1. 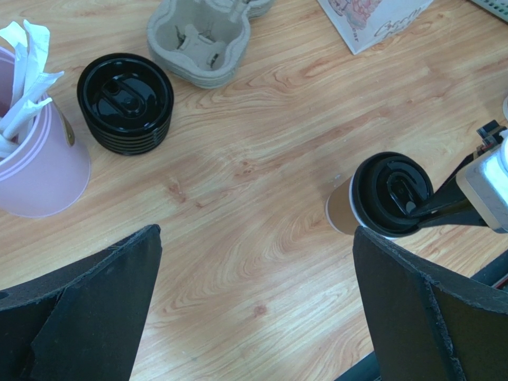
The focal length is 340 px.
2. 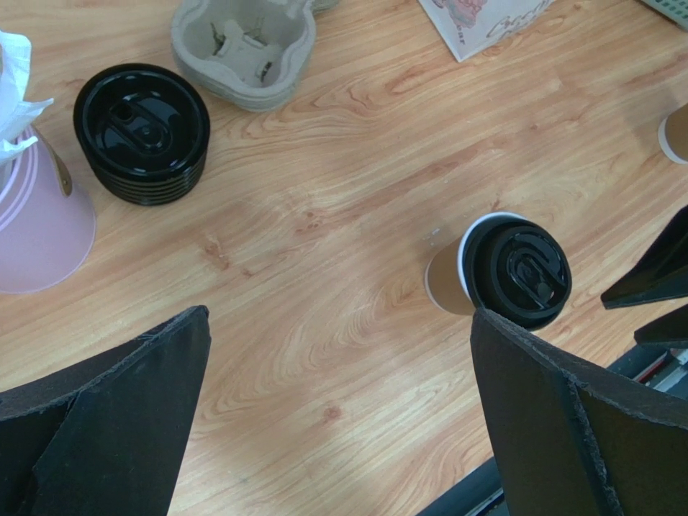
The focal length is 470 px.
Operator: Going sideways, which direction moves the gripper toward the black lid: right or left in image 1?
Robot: left
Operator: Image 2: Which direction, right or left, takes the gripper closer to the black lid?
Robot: left
